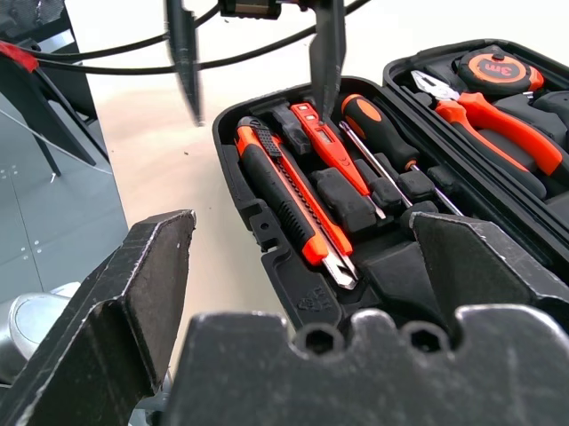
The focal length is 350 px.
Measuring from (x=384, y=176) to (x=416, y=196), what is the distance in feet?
0.085

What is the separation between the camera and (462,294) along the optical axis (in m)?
0.078

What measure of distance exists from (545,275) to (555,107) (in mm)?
267

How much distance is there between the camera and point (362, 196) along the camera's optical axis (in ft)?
0.719

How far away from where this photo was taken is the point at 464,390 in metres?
0.041

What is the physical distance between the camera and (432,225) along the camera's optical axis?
90 mm

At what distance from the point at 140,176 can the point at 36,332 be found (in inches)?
7.06

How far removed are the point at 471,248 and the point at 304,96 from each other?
0.790 feet

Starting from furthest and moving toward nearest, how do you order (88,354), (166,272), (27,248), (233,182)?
(27,248), (233,182), (166,272), (88,354)

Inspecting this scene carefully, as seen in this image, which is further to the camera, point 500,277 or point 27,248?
point 27,248

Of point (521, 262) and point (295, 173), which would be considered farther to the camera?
point (295, 173)

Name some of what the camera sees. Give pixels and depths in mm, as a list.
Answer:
- slim all-orange tester screwdriver [330,147]: 249 mm
- orange-and-black utility knife [290,191]: 224 mm
- orange-and-black-handled screwdriver [379,130]: 256 mm
- small tape measure [499,66]: 293 mm

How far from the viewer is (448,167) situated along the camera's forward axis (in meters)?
0.231

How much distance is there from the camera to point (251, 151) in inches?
9.45

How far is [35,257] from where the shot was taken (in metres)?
1.174

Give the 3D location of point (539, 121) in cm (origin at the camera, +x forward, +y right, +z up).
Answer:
(25.0, 18.7, 6.6)

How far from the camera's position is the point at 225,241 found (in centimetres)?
23.6

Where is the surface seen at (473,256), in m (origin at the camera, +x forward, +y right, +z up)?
(0.073, 0.040, -0.009)
